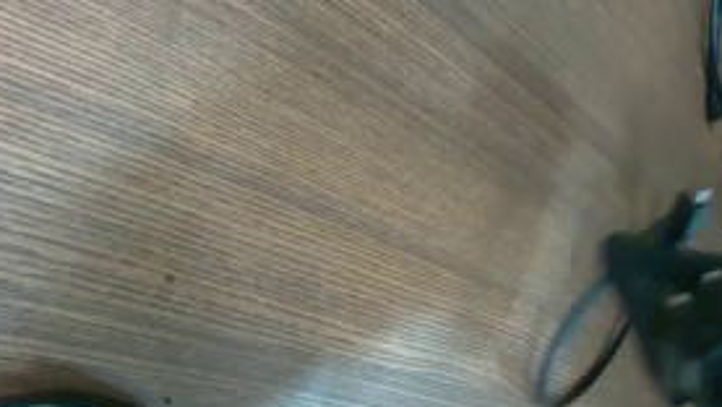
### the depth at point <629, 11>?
around 48.2 centimeters

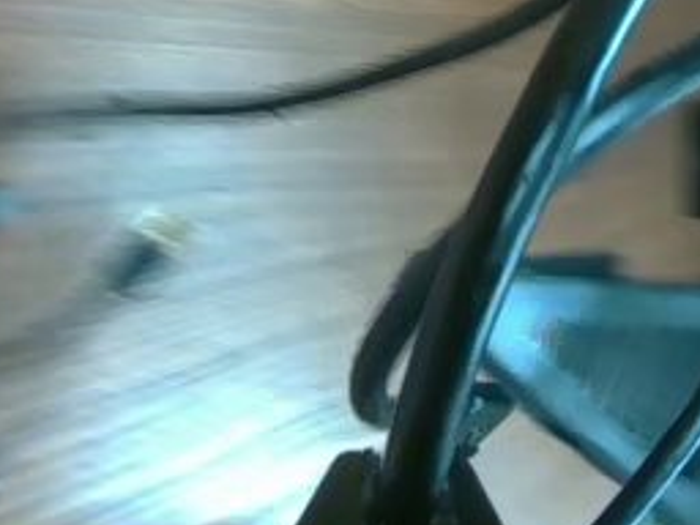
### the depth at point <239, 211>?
around 39.7 centimeters

